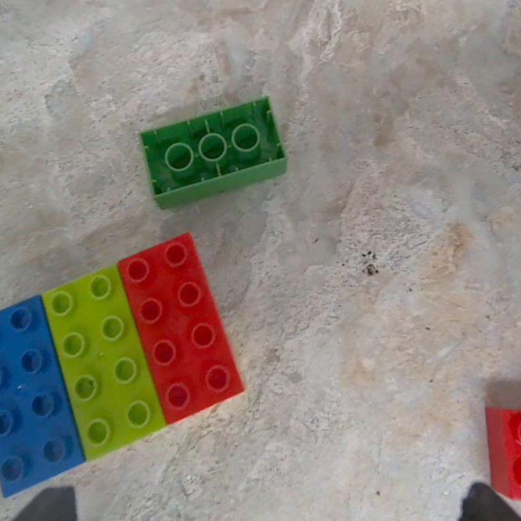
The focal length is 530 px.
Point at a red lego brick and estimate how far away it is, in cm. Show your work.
Pixel: (170, 297)
Opposite edges: (142, 341), (218, 315)
Apparent span = √((218 − 142)² + (341 − 315)²) = 80 px
Real span ≈ 3.0 cm
Depth = focal length × real span / apparent span = 530 × 3.0 / 80 = 19.9 cm
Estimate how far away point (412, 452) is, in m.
0.225
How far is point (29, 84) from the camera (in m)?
0.269
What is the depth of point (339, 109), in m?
0.264
